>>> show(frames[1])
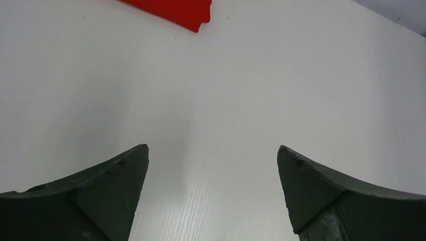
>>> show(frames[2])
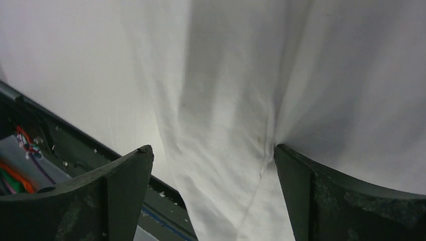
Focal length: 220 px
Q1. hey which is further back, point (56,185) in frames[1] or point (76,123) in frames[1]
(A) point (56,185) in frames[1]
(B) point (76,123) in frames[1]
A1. (B)

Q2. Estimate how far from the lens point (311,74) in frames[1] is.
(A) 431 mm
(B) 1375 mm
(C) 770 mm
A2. (A)

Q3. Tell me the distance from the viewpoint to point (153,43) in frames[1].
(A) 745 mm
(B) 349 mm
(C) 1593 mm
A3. (B)

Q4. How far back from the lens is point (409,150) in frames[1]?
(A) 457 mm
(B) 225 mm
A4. (A)

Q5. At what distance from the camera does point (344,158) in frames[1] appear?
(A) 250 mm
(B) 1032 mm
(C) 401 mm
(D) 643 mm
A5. (C)

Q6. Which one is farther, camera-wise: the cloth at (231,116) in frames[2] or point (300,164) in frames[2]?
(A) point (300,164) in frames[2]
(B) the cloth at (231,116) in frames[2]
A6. (B)

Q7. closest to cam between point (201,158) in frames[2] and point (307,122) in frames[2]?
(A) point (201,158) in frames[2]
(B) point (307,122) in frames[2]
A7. (B)

